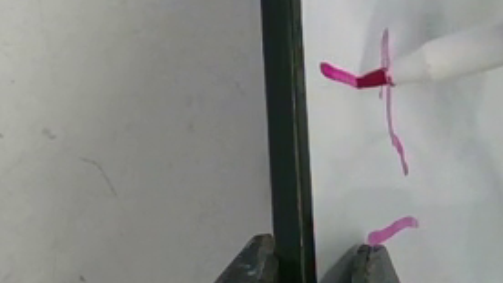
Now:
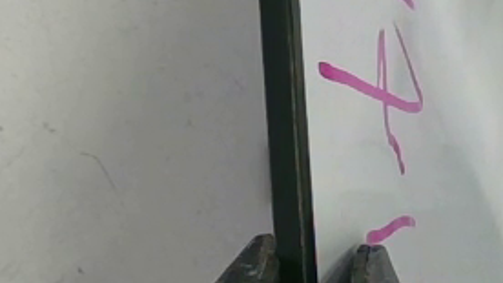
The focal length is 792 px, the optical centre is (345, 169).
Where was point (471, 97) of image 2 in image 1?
[480, 104]
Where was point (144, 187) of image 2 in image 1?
[146, 193]
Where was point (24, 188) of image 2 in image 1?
[24, 196]
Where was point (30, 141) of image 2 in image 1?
[29, 148]
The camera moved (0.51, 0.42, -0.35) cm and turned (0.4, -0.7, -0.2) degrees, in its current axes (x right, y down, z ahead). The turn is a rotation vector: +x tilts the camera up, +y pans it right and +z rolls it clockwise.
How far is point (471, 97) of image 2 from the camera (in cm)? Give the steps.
Same point in image 1: (480, 104)
Lens distortion: small
With the camera's turn undone = (480, 104) rotated by (-0.4, 0.7, 0.2) degrees = (490, 110)
Disparity in x = 490 - 471 = 19 px
Pixels from centre = 490 - 345 = 145 px
Depth = (focal length * move right - pixels from centre * move ahead) / disparity = (792 * 0.51 - 145 * (-0.35)) / 19 = (403.92 - (-50.75)) / 19 = 454.67 / 19 = 23.9 cm
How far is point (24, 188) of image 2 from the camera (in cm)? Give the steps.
Same point in image 1: (24, 196)
Lens distortion: small
With the camera's turn undone = (24, 196) rotated by (-0.4, 0.7, 0.2) degrees = (35, 200)
Disparity in y = 200 - 188 = 12 px
Pixels from centre = 200 - 169 = 31 px
Depth = (focal length * move down - pixels from centre * move ahead) / disparity = (792 * 0.42 - 31 * (-0.35)) / 12 = (332.64 - (-10.85)) / 12 = 343.49 / 12 = 28.6 cm
